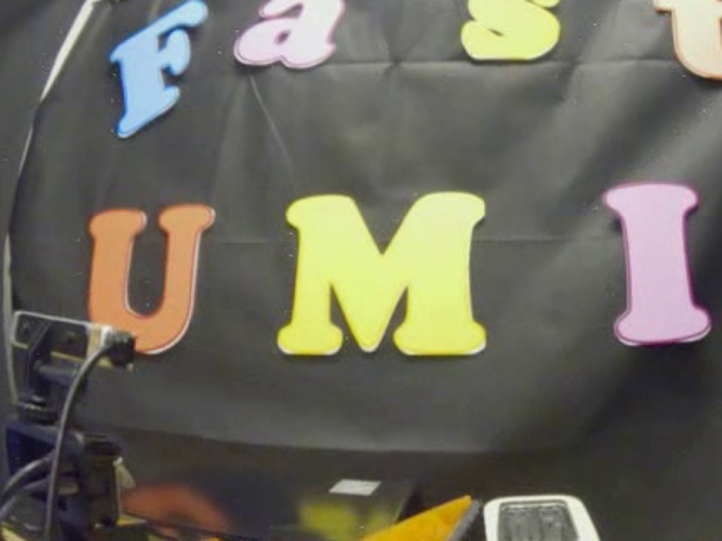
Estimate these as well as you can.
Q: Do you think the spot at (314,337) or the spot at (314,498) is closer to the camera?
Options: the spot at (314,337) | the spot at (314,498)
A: the spot at (314,498)
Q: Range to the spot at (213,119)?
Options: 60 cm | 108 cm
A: 108 cm
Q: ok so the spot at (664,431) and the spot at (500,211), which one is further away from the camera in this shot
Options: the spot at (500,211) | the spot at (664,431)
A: the spot at (500,211)
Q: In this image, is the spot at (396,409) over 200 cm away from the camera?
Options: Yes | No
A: No
